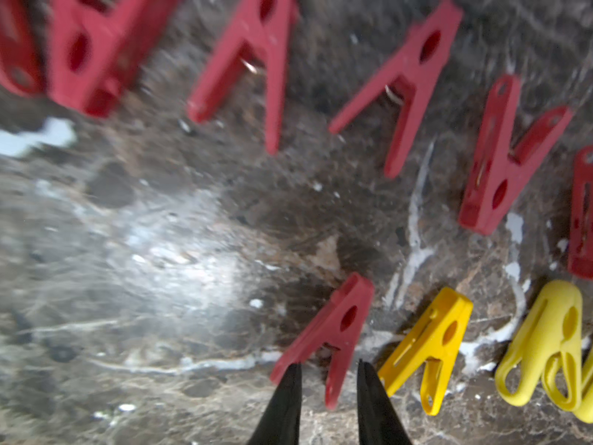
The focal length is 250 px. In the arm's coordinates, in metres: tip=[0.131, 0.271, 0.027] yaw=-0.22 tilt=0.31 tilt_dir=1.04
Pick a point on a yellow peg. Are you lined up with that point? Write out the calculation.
Yellow peg: pixel (545, 348)
Spot straight below the gripper: (326, 353)
Gap right in the image ≈ 0.099 m
Gap up in the image ≈ -0.001 m
Image right, in the arm's axes = (cos(yaw), sin(yaw)) = (cos(-0.22), sin(-0.22)) = (0.976, -0.218)
Image up, in the arm's axes = (-sin(yaw), cos(yaw)) = (0.218, 0.976)
Move = gap right * image right + gap up * image up = 0.099 * (0.976, -0.218) + (-0.001) * (0.218, 0.976) = (0.096, -0.023) m
Goal = tip + move = (0.131, 0.271) + (0.096, -0.023) = (0.227, 0.248) m
Distance to move = sqrt(0.096^2 + (-0.023)^2) = 0.099 m
Lined up (within 0.02 m)? 0.099 >= 0.02, so no
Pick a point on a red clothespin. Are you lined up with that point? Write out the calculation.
Red clothespin: pixel (409, 73)
Spot straight below the gripper: (326, 353)
Gap right in the image ≈ 0.027 m
Gap up in the image ≈ 0.100 m
Image right, in the arm's axes = (cos(yaw), sin(yaw)) = (cos(-0.22), sin(-0.22)) = (0.976, -0.218)
Image up, in the arm's axes = (-sin(yaw), cos(yaw)) = (0.218, 0.976)
Move = gap right * image right + gap up * image up = 0.027 * (0.976, -0.218) + 0.100 * (0.218, 0.976) = (0.048, 0.092) m
Goal = tip + move = (0.131, 0.271) + (0.048, 0.092) = (0.179, 0.363) m
Distance to move = sqrt(0.048^2 + 0.092^2) = 0.104 m
Lined up (within 0.02 m)? 0.104 >= 0.02, so no
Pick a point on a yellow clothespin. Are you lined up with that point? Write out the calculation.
Yellow clothespin: pixel (431, 342)
Spot straight below the gripper: (326, 353)
Gap right in the image ≈ 0.045 m
Gap up in the image ≈ 0.004 m
Image right, in the arm's axes = (cos(yaw), sin(yaw)) = (cos(-0.22), sin(-0.22)) = (0.976, -0.218)
Image up, in the arm's axes = (-sin(yaw), cos(yaw)) = (0.218, 0.976)
Move = gap right * image right + gap up * image up = 0.045 * (0.976, -0.218) + 0.004 * (0.218, 0.976) = (0.045, -0.006) m
Goal = tip + move = (0.131, 0.271) + (0.045, -0.006) = (0.176, 0.265) m
Distance to move = sqrt(0.045^2 + (-0.006)^2) = 0.045 m
Lined up (within 0.02 m)? 0.045 >= 0.02, so no
